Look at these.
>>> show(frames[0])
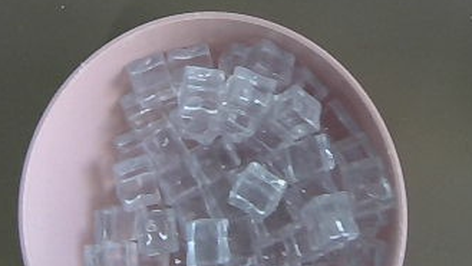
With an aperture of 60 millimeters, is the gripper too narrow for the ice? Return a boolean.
false
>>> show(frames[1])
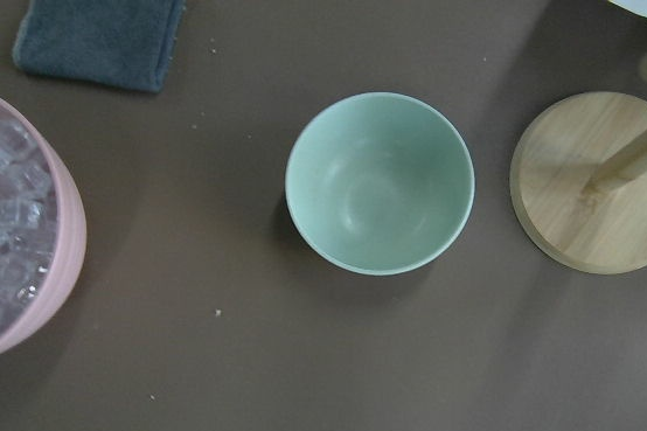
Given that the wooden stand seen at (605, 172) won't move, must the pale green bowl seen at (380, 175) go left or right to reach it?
right
